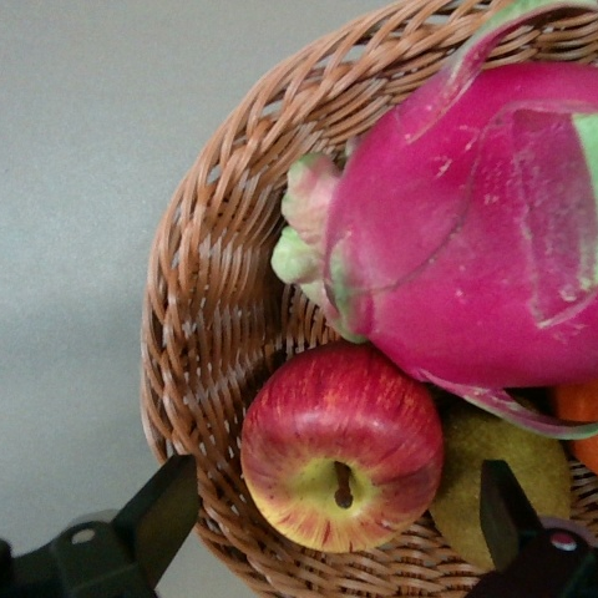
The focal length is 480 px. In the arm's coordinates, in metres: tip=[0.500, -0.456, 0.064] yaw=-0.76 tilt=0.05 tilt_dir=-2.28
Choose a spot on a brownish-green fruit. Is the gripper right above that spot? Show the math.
Brownish-green fruit: pixel (479, 436)
Spot straight below the gripper: (339, 486)
Gap right in the picture: about 0.051 m
Gap up in the picture: about 0.010 m
Picture right, in the arm's axes = (cos(yaw), sin(yaw)) = (cos(-0.76), sin(-0.76)) = (0.725, -0.689)
Picture up, in the arm's axes = (-sin(yaw), cos(yaw)) = (0.689, 0.725)
Move = gap right * picture right + gap up * picture up = 0.051 * (0.725, -0.689) + 0.010 * (0.689, 0.725) = (0.044, -0.028) m
New position = tip + move = (0.500, -0.456) + (0.044, -0.028) = (0.544, -0.484) m
Distance to move = sqrt(0.044^2 + (-0.028)^2) = 0.052 m
Lined up (within 0.02 m)? 0.052 >= 0.02, so no
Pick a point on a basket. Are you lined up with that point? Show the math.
Basket: pixel (223, 323)
Spot straight below the gripper: (339, 486)
Gap right in the picture: about -0.042 m
Gap up in the picture: about 0.054 m
Picture right, in the arm's axes = (cos(yaw), sin(yaw)) = (cos(-0.76), sin(-0.76)) = (0.725, -0.689)
Picture up, in the arm's axes = (-sin(yaw), cos(yaw)) = (0.689, 0.725)
Move = gap right * picture right + gap up * picture up = -0.042 * (0.725, -0.689) + 0.054 * (0.689, 0.725) = (0.007, 0.068) m
New position = tip + move = (0.500, -0.456) + (0.007, 0.068) = (0.507, -0.388) m
Distance to move = sqrt(0.007^2 + 0.068^2) = 0.068 m
Lined up (within 0.02 m)? 0.068 >= 0.02, so no
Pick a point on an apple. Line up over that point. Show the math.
Apple: pixel (343, 435)
Spot straight below the gripper: (339, 486)
Gap right in the picture: about 0.002 m
Gap up in the picture: about 0.024 m
Picture right, in the arm's axes = (cos(yaw), sin(yaw)) = (cos(-0.76), sin(-0.76)) = (0.725, -0.689)
Picture up, in the arm's axes = (-sin(yaw), cos(yaw)) = (0.689, 0.725)
Move = gap right * picture right + gap up * picture up = 0.002 * (0.725, -0.689) + 0.024 * (0.689, 0.725) = (0.018, 0.016) m
New position = tip + move = (0.500, -0.456) + (0.018, 0.016) = (0.518, -0.440) m
Distance to move = sqrt(0.018^2 + 0.016^2) = 0.024 m
Lined up before the move (within 0.02 m)? 0.024 >= 0.02, so no
